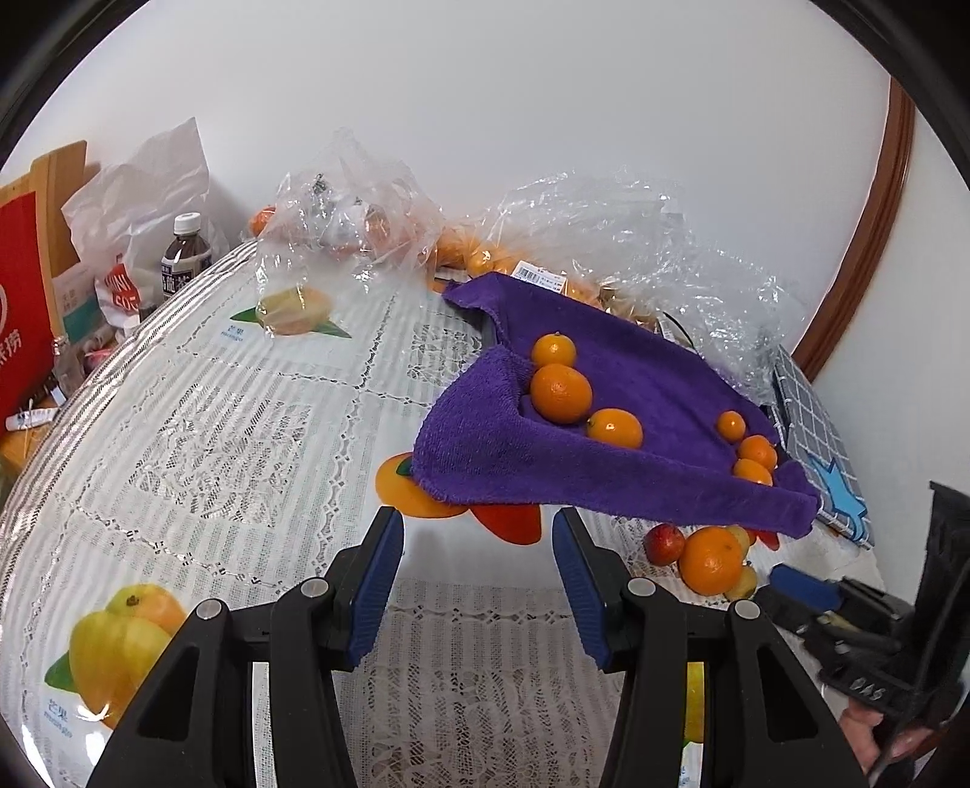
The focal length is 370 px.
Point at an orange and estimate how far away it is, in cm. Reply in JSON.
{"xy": [561, 392], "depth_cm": 22.4}
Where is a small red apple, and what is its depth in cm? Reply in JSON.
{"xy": [665, 540], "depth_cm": 17.6}
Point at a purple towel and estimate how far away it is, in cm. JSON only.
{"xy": [483, 447], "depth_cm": 17.1}
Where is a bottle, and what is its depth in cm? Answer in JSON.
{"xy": [187, 258], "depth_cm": 25.7}
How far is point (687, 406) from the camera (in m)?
0.330
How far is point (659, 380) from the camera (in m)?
0.350
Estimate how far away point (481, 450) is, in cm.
17.1
